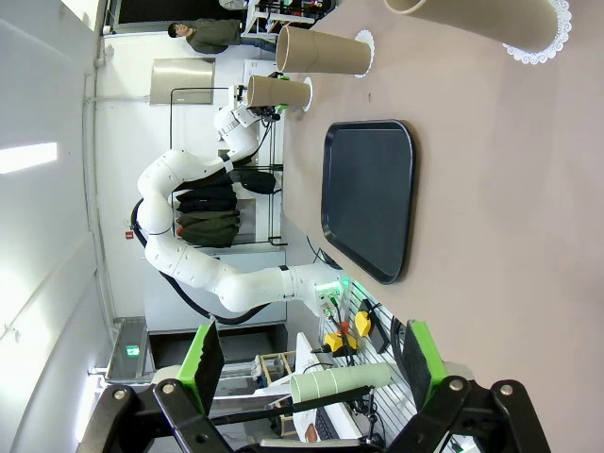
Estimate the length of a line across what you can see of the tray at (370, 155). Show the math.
Physical size ≈ 26.5 cm
Opposite edges: (363, 269), (371, 121)
Size in the image = √((371 − 363)² + (269 − 121)²) = 148 px
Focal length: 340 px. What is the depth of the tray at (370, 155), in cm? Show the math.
Depth = focal length × physical size / size in the image = 340 × 26.5 / 148 = 60.9 cm
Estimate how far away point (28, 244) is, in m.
2.06
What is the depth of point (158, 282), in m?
4.10
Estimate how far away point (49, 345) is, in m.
2.14
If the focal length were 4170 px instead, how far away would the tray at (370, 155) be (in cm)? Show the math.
Depth = focal length × physical size / size in the image = 4170 × 26.5 / 148 = 746.7 cm
